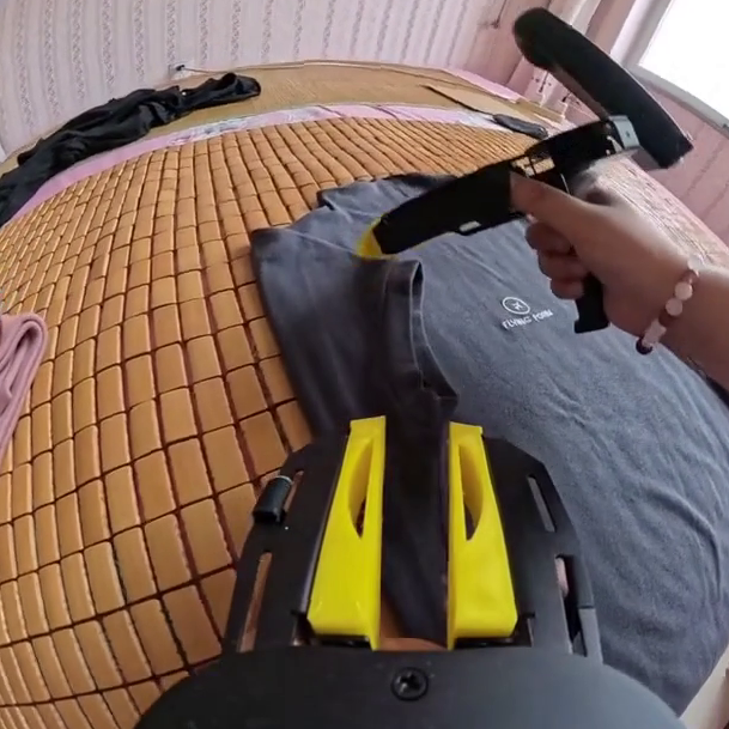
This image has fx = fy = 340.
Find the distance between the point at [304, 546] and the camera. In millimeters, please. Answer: 71 millimeters
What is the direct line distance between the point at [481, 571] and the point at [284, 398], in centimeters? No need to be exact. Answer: 16 centimeters
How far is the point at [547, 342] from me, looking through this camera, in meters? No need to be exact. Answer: 0.24 meters
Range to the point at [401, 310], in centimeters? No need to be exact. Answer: 23 centimeters
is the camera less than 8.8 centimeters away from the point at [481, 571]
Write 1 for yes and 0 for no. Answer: 1
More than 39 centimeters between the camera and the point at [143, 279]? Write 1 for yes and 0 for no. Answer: 0
